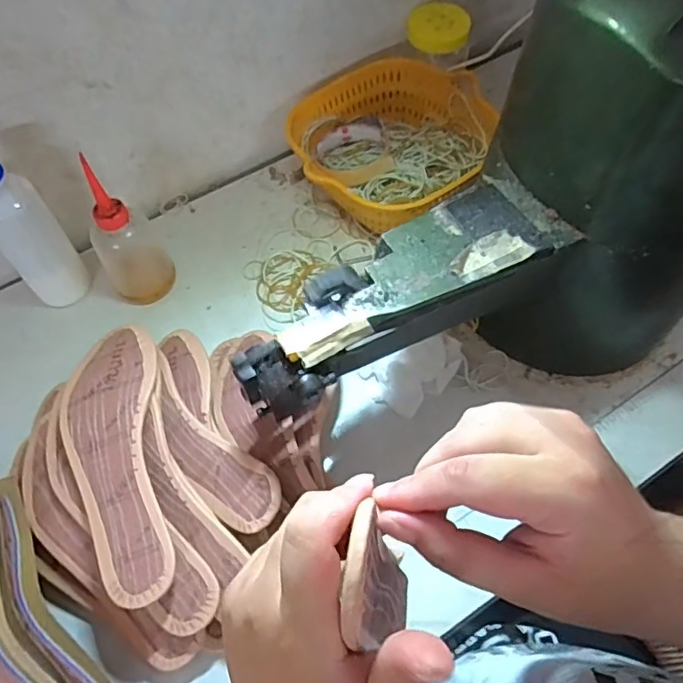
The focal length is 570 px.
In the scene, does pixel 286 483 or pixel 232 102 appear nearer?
pixel 286 483

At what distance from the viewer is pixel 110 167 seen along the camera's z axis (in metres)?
0.583

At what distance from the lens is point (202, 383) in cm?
49.1

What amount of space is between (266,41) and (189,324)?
300 mm

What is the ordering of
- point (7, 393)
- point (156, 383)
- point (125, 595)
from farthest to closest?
point (7, 393), point (156, 383), point (125, 595)

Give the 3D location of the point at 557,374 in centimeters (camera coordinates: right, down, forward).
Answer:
(21.2, 3.3, 55.6)

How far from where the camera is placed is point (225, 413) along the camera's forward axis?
1.657ft

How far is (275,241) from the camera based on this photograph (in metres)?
0.631

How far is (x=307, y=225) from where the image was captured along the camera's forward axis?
2.097ft

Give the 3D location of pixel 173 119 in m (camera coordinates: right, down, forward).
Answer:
(-0.173, -0.229, 0.583)

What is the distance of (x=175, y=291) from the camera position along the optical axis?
0.606 meters

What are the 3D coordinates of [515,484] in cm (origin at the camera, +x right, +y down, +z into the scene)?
(6.3, 5.2, 20.6)

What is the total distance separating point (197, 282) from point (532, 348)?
35.5cm

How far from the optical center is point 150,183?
62.2 cm

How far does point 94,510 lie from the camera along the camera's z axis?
424 mm

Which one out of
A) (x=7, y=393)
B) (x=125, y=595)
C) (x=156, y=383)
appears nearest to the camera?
(x=125, y=595)

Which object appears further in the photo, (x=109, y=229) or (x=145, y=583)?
(x=109, y=229)

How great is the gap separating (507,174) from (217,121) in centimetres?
33.8

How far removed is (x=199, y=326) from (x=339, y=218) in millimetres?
200

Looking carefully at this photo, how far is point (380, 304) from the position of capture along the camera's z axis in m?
0.378

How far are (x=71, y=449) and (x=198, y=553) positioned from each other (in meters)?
0.127

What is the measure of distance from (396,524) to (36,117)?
48.5 centimetres

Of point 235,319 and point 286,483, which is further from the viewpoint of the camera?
point 235,319
